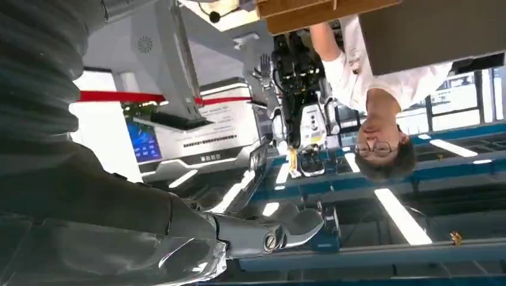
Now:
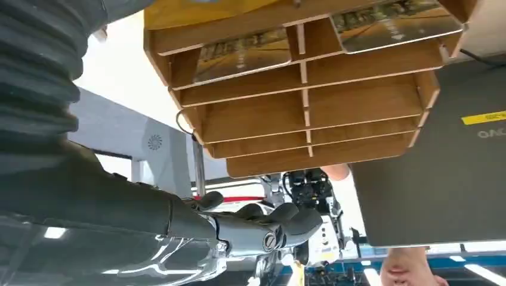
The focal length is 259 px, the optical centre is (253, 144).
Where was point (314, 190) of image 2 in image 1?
[303, 82]
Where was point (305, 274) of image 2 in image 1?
[298, 156]
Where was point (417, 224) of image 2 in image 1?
[408, 55]
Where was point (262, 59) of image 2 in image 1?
out of view
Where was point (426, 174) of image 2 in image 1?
[419, 17]
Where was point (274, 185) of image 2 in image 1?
[265, 80]
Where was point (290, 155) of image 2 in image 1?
[317, 9]
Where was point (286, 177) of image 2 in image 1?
[276, 71]
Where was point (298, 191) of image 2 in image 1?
[288, 84]
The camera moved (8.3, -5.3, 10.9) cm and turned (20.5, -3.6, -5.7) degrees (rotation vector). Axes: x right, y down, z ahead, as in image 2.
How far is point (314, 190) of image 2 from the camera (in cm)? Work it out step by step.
In image 1: (303, 82)
Lens distortion: small
Without the rotation = (303, 82) rotated by (-20.5, 3.6, 5.7) degrees = (321, 182)
Parallax in y = 182 - 190 = -8 px, too small to triangulate
Estimated depth ~ 216.1 cm
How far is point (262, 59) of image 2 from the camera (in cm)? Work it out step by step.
In image 1: out of view, so can't triangulate
Estimated depth ~ 13.7 cm
